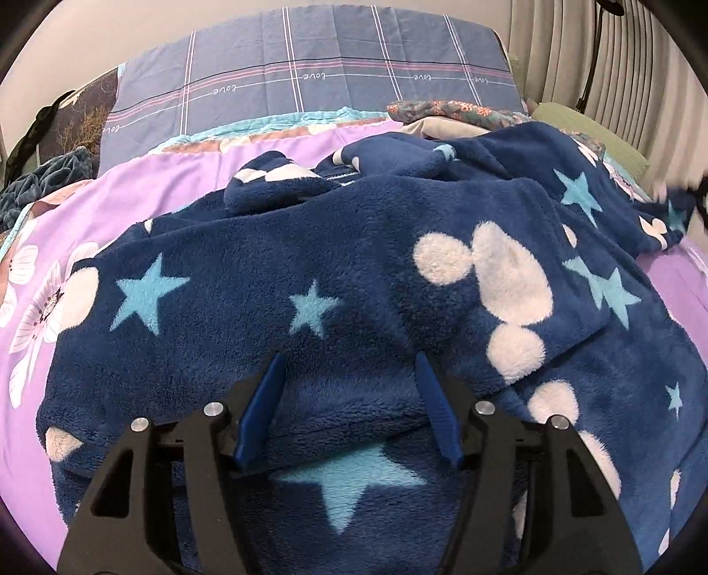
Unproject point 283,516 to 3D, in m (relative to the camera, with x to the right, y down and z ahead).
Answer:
(-0.024, 0.079, 0.068)

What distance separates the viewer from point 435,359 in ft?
0.358

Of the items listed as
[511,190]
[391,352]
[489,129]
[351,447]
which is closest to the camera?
[351,447]

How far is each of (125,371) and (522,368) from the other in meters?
0.181

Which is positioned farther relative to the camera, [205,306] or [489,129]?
[489,129]

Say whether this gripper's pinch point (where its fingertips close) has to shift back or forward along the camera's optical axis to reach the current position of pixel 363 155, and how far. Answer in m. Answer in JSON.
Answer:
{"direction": "forward", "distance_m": 0.102}

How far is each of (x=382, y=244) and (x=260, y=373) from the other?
0.078 meters

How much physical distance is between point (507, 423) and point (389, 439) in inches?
1.71

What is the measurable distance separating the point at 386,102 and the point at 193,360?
2.668 ft

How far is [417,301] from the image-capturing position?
11.6 cm

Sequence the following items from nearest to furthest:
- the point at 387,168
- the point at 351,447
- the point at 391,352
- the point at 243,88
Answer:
the point at 351,447, the point at 391,352, the point at 387,168, the point at 243,88

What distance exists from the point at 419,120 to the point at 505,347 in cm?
35.2

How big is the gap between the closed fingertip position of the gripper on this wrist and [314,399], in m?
0.035

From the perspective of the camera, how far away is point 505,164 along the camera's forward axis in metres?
0.208

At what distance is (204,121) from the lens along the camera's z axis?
1.703 feet

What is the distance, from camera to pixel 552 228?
0.141 meters

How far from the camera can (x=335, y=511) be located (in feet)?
0.232

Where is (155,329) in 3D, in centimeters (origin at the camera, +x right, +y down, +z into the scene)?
(-10.0, 2.1, 11.3)

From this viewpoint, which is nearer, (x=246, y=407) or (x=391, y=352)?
(x=246, y=407)

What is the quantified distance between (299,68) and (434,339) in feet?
2.626

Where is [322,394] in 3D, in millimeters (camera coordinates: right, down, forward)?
(-11, 41, 101)

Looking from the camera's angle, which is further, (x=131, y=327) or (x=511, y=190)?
(x=511, y=190)

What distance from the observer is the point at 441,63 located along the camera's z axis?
0.670 m

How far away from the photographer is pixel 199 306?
0.122 meters

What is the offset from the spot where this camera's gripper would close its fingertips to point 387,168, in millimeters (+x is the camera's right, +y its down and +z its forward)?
(28, -127, 67)

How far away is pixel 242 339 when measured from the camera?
112 mm

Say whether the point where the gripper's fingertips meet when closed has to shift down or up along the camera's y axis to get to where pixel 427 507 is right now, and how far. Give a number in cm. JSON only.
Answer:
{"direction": "down", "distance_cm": 4.1}
